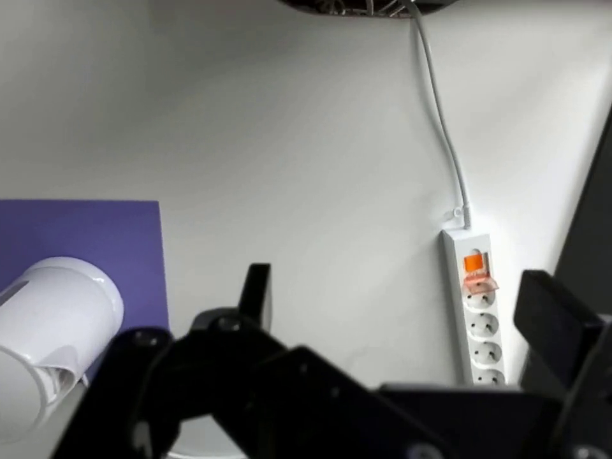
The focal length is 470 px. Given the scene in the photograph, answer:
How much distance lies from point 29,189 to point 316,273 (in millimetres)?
366

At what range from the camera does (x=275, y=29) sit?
0.519 m

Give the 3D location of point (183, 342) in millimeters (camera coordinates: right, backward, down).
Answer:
(-31, -117, 28)

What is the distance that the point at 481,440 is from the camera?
8.2cm

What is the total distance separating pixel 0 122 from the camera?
0.539 meters

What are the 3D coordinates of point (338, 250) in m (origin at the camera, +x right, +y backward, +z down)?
(0.043, -0.608, 0.027)

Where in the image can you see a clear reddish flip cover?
[479,285]

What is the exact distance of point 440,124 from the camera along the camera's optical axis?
0.561 meters

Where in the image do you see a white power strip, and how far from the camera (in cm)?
(483, 314), 61.7 cm

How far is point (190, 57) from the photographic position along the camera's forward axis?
525mm

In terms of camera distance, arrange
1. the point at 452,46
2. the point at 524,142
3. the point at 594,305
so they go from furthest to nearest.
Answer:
the point at 594,305, the point at 524,142, the point at 452,46

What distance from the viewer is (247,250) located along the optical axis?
1.983 feet

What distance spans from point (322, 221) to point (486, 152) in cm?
21.9

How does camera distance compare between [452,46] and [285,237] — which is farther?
[285,237]

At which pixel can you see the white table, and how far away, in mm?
(313,192), 583 mm

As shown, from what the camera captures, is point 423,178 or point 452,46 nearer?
point 452,46

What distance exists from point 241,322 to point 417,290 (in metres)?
0.541

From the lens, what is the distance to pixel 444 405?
0.091 meters

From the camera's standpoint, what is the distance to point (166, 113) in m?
0.544

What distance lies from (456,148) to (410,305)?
0.216 meters
